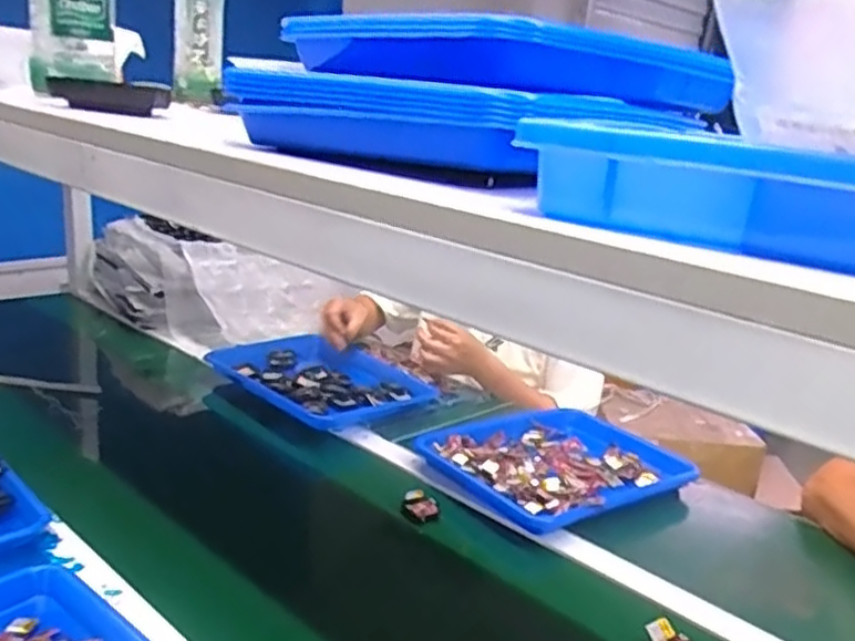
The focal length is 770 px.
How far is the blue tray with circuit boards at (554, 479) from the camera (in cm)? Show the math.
Endpoints: (412, 443), (698, 476)
True size ≈ 39.1 cm
Size in pixels = sqrt((698 - 412)^2 + (476 - 443)^2) = 288 px
Depth = focal length * true size / size in pixels = 770 * 39.1 / 288 = 104.5 cm
